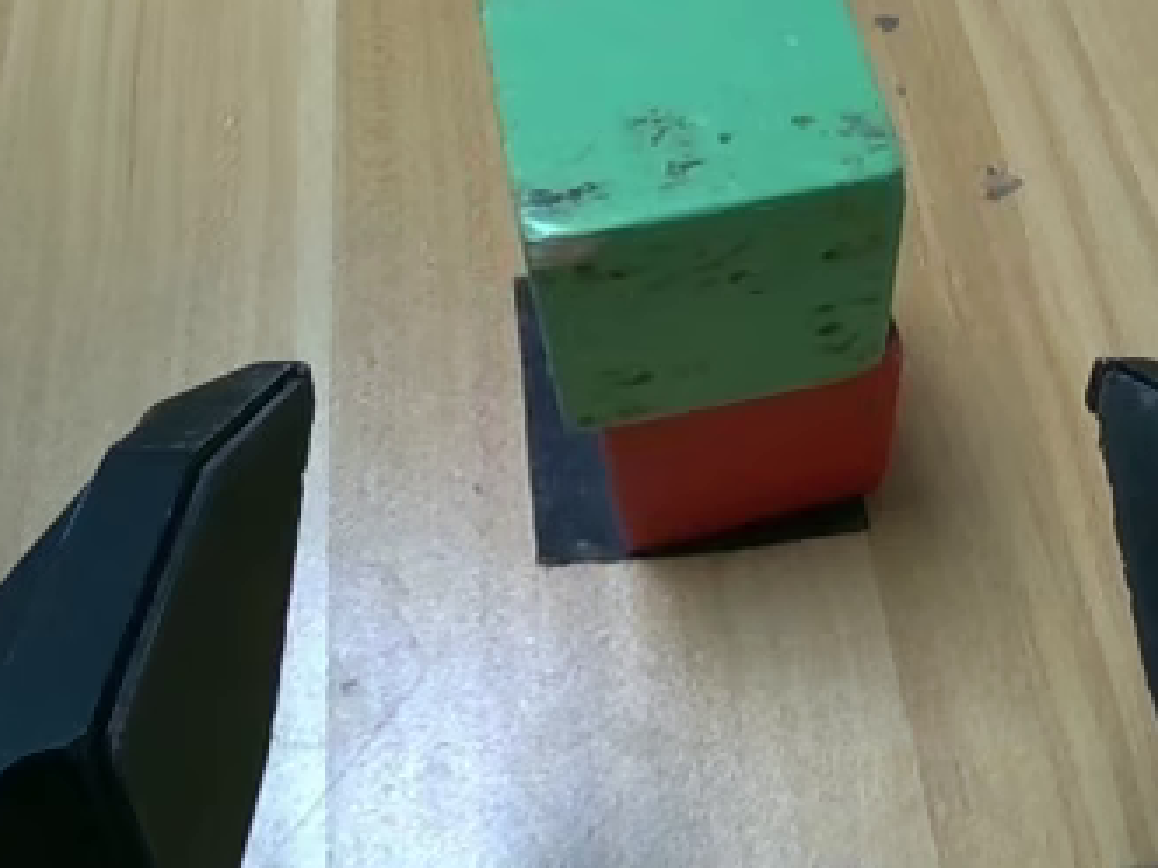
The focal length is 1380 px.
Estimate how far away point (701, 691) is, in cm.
19.4
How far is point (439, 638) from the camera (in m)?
0.20
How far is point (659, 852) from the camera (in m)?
0.18
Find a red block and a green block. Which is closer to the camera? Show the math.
Red block: at (697, 477), depth: about 19.1 cm
Green block: at (704, 173), depth: about 14.7 cm
Depths: 14.7 < 19.1
Answer: green block
